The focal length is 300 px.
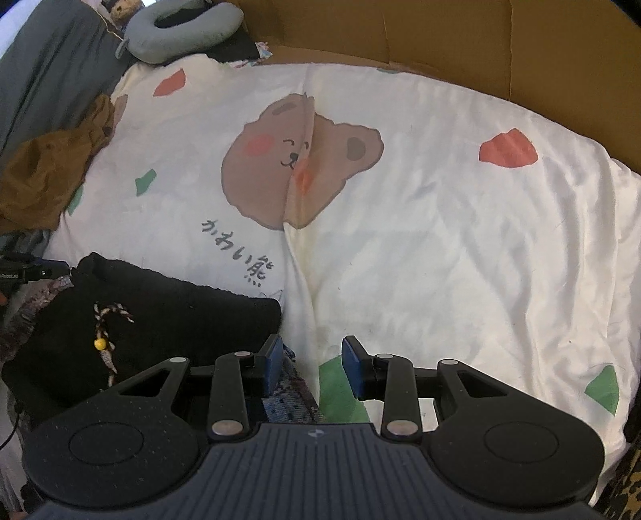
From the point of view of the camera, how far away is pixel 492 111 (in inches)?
11.02

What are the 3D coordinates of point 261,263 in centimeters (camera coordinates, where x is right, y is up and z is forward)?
(-5.1, 0.7, 25.2)

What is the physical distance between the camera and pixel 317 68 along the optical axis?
40.2cm

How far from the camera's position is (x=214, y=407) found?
67mm

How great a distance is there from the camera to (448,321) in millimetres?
191

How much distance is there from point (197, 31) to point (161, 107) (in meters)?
0.212

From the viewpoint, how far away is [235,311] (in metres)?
0.199

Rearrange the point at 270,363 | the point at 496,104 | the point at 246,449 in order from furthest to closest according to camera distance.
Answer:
the point at 496,104 → the point at 270,363 → the point at 246,449

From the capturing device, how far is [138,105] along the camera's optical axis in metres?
0.461

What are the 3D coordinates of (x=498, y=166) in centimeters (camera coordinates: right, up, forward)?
(17.6, 10.3, 24.2)

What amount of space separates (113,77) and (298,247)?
723mm

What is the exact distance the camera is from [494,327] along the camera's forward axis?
17.9 centimetres

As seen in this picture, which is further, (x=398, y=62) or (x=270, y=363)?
(x=398, y=62)

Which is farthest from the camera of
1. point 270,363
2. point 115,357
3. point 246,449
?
point 115,357

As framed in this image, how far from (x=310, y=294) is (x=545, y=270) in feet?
0.621

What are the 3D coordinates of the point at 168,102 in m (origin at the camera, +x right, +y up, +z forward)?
(-0.290, 0.321, 0.445)

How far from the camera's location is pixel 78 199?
1.344 feet

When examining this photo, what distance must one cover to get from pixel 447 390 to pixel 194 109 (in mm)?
538

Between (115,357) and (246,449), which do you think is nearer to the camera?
(246,449)

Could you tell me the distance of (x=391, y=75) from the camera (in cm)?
35.6

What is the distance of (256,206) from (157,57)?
553mm

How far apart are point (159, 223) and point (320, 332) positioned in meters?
0.237

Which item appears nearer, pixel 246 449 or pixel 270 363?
pixel 246 449
